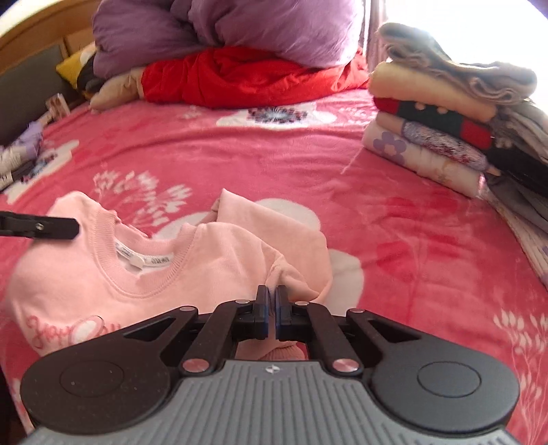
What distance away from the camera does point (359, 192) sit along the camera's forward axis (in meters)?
0.29

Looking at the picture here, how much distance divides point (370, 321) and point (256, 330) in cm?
4.1

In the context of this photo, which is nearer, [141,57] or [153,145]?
[153,145]

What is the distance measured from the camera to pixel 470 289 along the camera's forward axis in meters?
0.19

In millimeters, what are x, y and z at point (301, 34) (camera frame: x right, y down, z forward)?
(64, -412, 414)

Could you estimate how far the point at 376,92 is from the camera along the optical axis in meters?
0.29

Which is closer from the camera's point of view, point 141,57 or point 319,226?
point 319,226

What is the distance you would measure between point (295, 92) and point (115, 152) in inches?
15.59

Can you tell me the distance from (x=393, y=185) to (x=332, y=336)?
28.7cm

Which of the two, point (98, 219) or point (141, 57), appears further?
point (141, 57)

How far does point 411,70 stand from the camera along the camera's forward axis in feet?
0.78

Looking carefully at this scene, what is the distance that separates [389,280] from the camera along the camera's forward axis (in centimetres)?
21.2

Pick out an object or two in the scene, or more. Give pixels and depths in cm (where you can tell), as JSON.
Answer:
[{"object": "small pink sweatshirt", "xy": [205, 270]}, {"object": "purple duvet", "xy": [223, 30], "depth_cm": 43.3}, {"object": "pink floral blanket", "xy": [239, 150], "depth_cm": 36.6}]

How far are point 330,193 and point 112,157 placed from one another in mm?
376

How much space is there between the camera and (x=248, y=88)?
472mm

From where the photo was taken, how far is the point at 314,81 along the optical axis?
52.0 cm

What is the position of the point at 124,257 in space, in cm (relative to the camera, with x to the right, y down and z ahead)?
(-11.6, 2.0, 17.8)

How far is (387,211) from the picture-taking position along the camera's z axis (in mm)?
269
